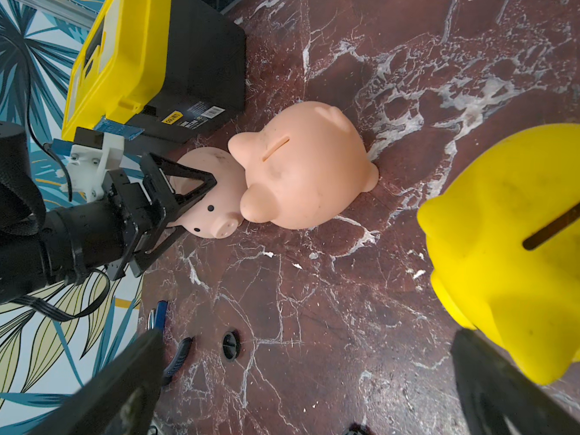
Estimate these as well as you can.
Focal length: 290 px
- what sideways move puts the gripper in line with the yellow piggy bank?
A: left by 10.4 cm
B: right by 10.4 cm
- B
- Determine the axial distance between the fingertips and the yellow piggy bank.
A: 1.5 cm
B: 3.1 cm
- B
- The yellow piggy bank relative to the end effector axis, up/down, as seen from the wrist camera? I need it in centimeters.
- up by 1.7 cm
